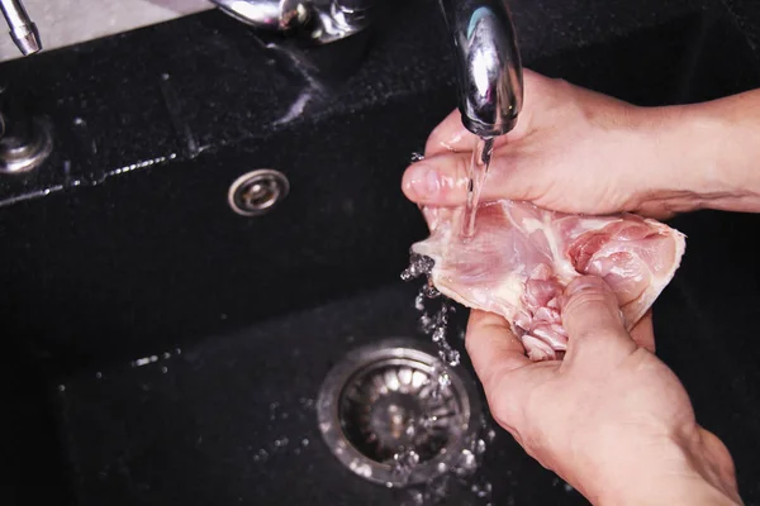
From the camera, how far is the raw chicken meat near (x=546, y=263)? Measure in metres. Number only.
0.71

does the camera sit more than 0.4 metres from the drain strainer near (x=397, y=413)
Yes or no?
yes

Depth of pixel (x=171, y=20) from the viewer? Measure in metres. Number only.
0.75

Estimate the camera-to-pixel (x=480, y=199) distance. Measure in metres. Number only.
0.73

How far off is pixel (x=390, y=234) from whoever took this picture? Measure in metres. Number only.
0.83

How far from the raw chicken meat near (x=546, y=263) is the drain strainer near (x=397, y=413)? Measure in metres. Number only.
0.19

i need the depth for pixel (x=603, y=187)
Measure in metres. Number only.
0.71

